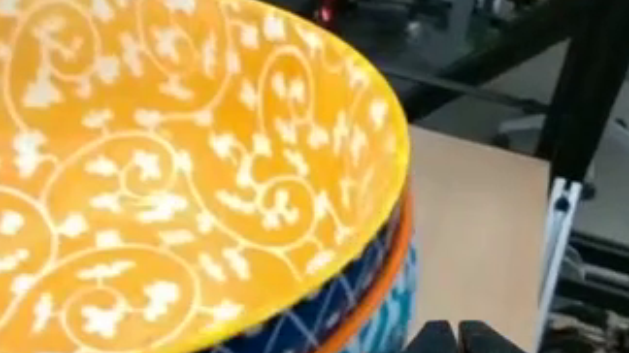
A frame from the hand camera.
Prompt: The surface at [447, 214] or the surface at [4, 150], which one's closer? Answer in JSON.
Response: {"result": "surface at [4, 150]"}

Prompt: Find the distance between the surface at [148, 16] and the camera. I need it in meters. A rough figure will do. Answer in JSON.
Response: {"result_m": 0.15}

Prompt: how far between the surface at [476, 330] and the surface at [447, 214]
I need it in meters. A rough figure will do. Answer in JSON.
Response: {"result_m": 0.23}

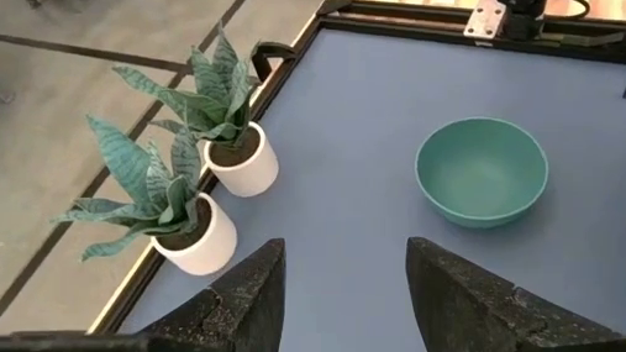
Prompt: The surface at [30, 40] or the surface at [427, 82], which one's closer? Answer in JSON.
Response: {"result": "surface at [427, 82]"}

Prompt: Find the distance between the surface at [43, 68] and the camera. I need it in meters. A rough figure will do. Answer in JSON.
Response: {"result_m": 2.86}

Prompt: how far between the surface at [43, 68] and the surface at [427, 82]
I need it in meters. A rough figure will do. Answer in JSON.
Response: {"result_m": 3.12}

